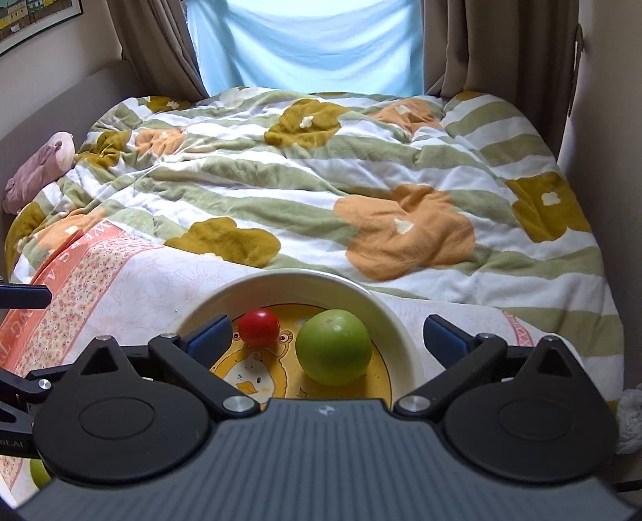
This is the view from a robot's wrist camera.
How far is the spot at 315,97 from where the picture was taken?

Around 89.6 cm.

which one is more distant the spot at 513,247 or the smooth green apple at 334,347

The spot at 513,247.

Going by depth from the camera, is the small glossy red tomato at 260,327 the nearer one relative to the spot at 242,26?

Yes.

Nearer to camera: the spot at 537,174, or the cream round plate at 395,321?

The cream round plate at 395,321.

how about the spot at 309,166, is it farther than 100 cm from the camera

No.

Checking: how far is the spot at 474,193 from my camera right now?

Around 55.6 cm.

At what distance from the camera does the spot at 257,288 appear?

Around 24.7 cm.

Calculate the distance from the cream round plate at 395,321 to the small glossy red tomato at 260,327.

Around 10.1 cm.

